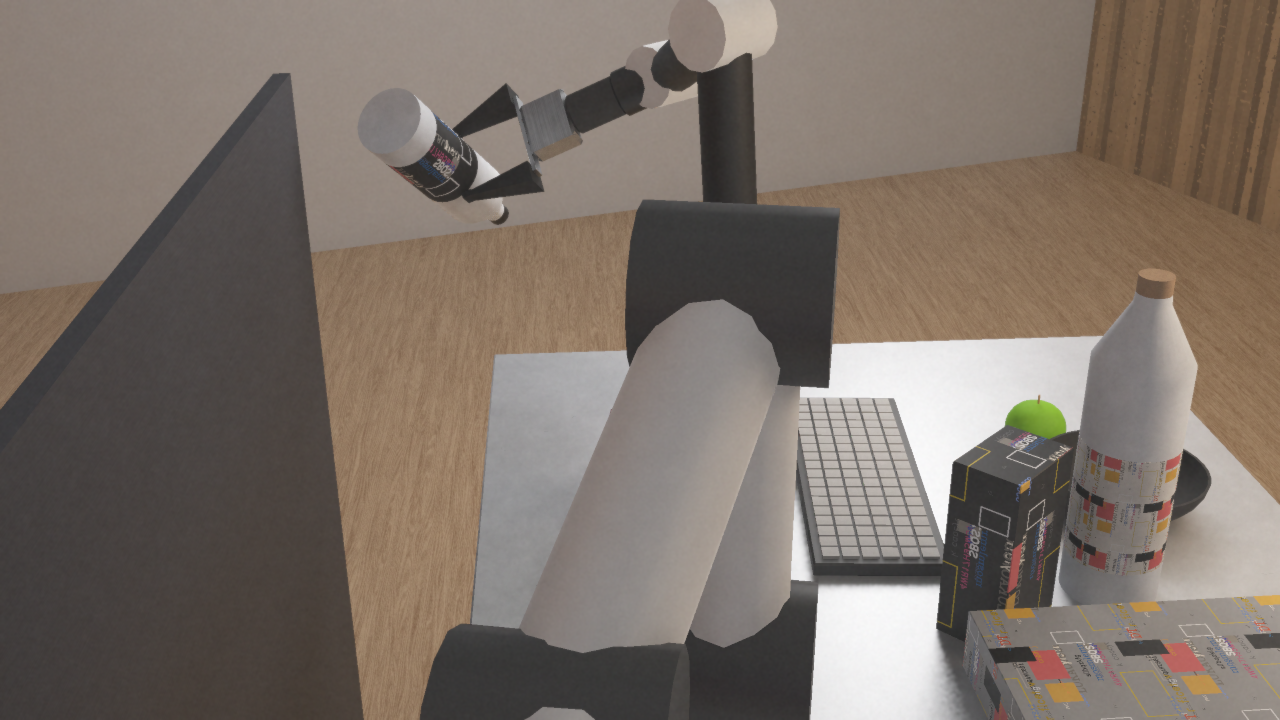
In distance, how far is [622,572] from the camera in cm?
69.3

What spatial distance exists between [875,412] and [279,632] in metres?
0.704

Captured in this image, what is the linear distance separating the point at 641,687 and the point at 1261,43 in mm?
4045

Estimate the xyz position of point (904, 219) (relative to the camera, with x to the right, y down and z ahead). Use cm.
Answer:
(82.2, -43.7, 425.9)

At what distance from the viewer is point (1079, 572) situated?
124.9 centimetres

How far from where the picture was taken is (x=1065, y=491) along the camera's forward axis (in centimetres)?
118.6

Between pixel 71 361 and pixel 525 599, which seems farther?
pixel 525 599

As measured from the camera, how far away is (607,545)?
0.702m

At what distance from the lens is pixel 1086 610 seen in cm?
114.9

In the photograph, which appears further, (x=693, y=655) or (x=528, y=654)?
(x=693, y=655)

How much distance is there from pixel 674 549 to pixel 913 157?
4.157 metres

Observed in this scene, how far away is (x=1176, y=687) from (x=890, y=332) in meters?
2.437

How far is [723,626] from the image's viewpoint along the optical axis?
861 millimetres

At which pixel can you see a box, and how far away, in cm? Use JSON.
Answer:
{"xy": [1003, 526], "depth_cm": 113.7}

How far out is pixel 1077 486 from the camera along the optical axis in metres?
1.232

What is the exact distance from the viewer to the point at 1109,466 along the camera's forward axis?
3.912ft

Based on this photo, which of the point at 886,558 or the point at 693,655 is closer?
the point at 693,655

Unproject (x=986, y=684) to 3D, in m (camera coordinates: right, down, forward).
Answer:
(0.281, 0.263, 1.110)
